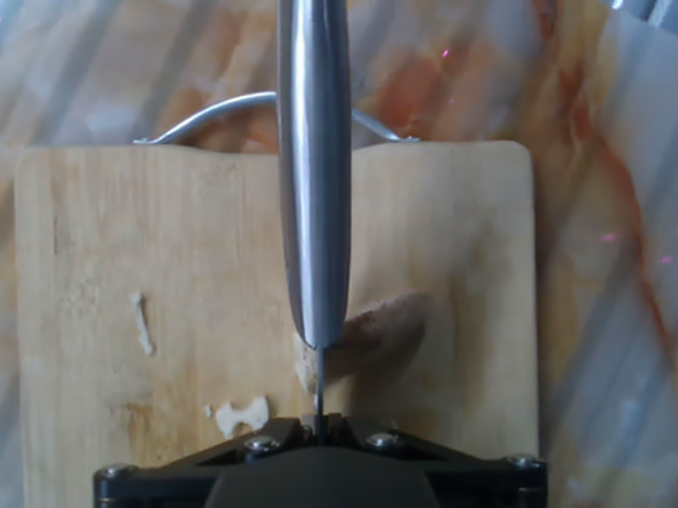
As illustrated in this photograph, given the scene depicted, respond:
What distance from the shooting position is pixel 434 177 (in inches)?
11.51

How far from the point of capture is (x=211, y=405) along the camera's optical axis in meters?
0.288

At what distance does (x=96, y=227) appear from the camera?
0.283 m

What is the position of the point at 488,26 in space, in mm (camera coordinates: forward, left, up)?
(310, -72, 111)

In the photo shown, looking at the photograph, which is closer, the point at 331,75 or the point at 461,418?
the point at 331,75

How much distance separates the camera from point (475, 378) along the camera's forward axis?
0.965ft

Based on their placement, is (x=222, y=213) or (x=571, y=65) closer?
(x=222, y=213)

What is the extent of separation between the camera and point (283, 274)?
0.946 feet

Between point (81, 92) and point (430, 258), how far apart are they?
7.09 inches

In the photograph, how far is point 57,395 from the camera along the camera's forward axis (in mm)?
284

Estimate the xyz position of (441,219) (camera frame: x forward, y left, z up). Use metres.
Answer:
(0.292, -0.047, 0.016)

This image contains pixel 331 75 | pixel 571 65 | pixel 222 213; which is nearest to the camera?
pixel 331 75

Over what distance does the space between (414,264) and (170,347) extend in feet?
0.382

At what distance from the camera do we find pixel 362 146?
30.4 centimetres

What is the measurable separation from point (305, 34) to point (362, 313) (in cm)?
17.0

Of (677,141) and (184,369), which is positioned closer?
(184,369)

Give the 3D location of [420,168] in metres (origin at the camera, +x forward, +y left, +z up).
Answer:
(0.292, -0.037, 0.039)

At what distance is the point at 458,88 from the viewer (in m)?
0.310

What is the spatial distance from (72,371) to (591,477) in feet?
0.826

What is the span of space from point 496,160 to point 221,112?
13.0cm

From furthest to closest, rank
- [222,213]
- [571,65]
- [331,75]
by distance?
[571,65] > [222,213] > [331,75]

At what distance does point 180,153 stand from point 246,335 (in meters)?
0.087

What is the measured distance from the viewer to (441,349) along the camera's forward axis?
0.293 m
